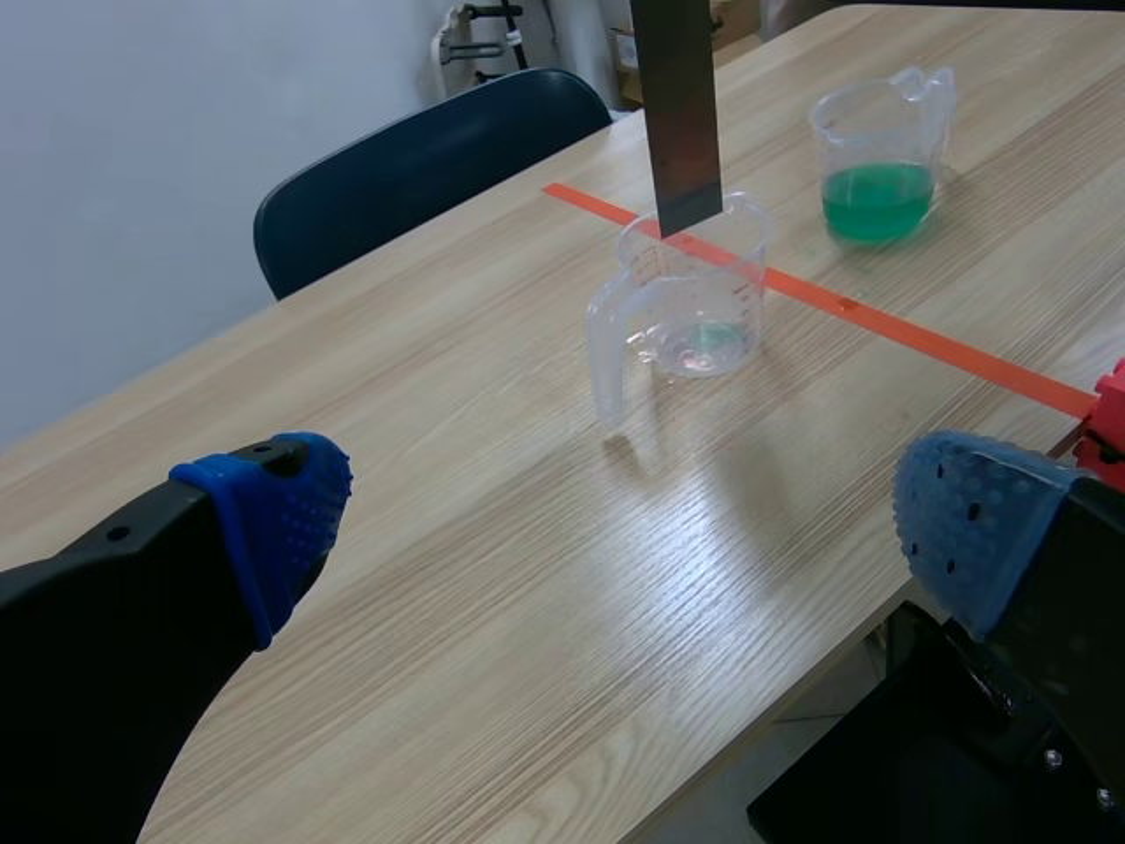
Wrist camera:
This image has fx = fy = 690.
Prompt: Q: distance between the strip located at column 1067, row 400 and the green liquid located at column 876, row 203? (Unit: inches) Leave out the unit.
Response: 7.7

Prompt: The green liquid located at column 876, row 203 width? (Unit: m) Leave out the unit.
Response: 0.073

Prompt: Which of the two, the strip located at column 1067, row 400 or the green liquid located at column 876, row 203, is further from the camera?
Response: green liquid

